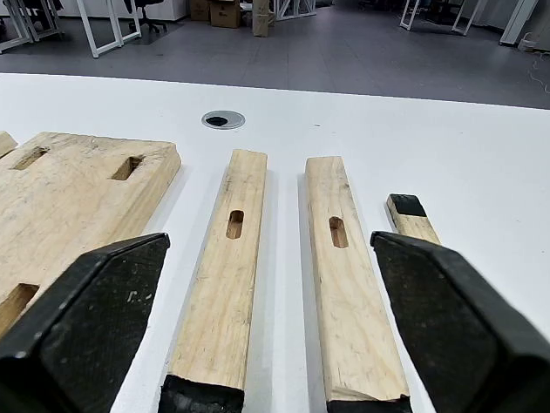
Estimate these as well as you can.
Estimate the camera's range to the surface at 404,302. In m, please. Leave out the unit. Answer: 0.076
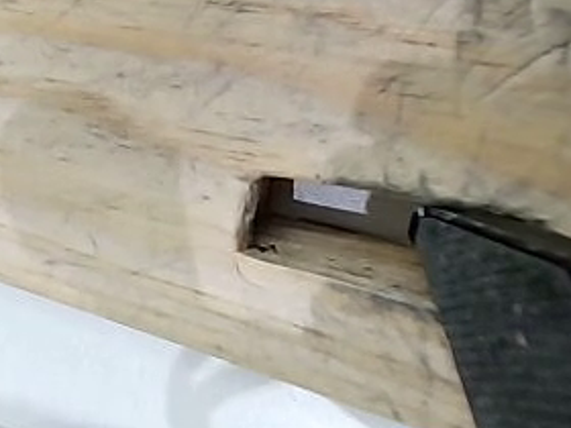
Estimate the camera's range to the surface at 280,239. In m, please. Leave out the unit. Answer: 0.104
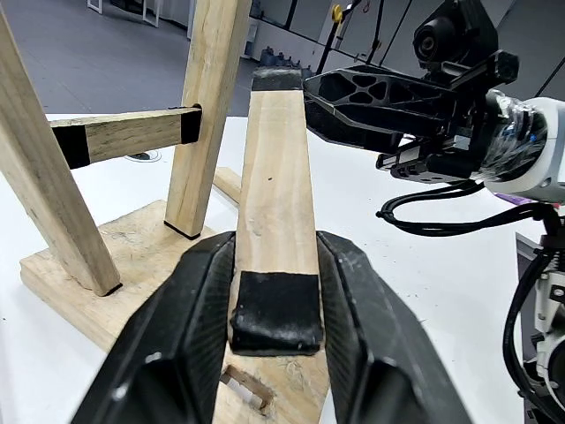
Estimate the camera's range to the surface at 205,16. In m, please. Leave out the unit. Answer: 0.186
